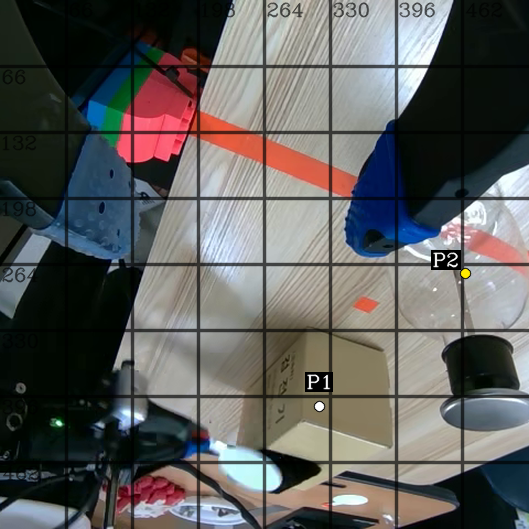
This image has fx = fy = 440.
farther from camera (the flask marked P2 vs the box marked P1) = the box
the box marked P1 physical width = 15 centimeters
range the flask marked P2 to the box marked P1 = 20 centimeters
